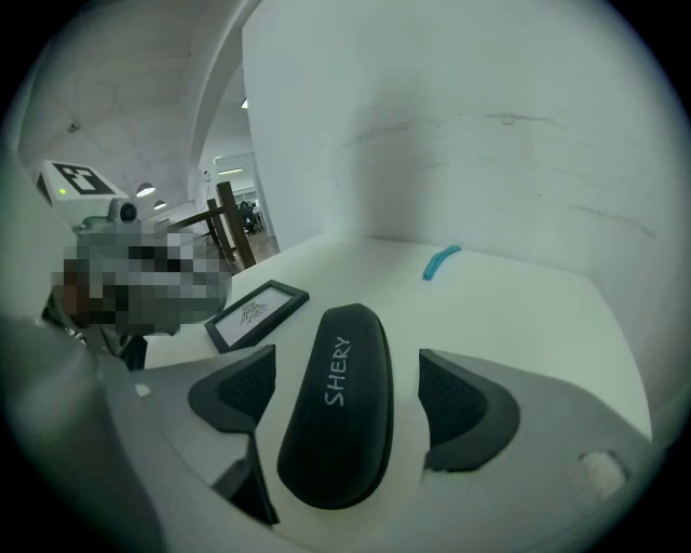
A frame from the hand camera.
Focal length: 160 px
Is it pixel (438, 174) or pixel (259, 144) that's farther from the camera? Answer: pixel (259, 144)
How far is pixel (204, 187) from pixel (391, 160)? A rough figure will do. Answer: ~429 centimetres
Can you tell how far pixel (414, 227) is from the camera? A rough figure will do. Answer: ~38 centimetres
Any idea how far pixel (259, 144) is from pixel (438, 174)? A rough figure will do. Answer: ~77 centimetres
